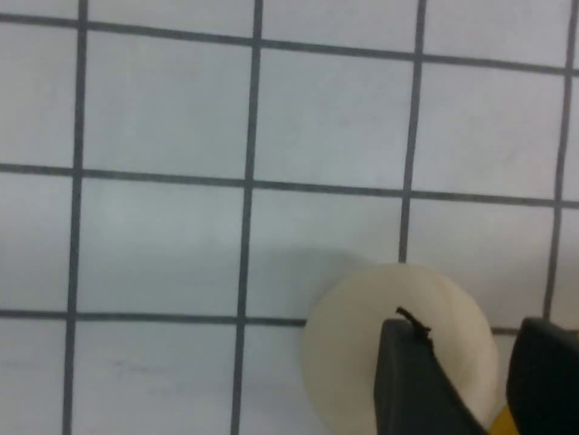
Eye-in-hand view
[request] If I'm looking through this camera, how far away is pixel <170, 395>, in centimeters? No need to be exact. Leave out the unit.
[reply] 16
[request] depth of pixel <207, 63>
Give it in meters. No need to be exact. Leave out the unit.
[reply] 0.16
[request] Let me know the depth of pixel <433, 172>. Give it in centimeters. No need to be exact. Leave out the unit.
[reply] 17
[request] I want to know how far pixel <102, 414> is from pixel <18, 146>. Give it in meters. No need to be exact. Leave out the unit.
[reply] 0.08
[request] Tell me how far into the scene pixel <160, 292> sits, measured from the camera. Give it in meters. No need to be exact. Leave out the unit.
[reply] 0.16
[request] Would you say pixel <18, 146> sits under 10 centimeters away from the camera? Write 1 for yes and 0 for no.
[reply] 0
